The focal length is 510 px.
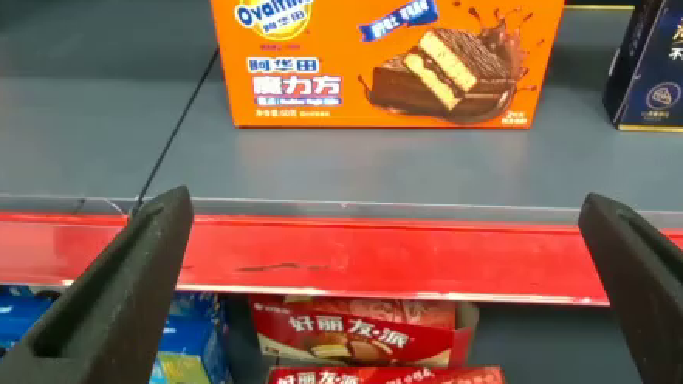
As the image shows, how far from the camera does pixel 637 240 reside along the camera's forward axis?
0.102 meters

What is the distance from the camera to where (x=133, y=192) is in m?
0.275

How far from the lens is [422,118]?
12.14 inches

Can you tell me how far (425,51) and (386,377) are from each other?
0.342 m

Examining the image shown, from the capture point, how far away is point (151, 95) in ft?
1.148

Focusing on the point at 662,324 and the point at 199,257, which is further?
the point at 199,257

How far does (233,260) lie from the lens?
10.50 inches

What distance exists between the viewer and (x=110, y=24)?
439mm

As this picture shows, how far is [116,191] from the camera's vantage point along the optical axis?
27.5 centimetres

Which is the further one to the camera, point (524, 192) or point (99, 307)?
point (524, 192)

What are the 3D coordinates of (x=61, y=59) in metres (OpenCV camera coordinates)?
(-0.209, -0.098, 0.393)

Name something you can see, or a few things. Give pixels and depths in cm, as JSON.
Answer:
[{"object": "orange cake box", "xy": [387, 33], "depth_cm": 28.2}]

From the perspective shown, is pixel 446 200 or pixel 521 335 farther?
pixel 521 335

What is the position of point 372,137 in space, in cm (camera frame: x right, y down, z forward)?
(1.8, -3.3, 30.7)

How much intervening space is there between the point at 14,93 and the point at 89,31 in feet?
0.319

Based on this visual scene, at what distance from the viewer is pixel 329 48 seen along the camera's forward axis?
0.947 ft

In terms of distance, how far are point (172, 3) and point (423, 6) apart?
284mm

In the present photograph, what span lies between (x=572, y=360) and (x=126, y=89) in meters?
0.558
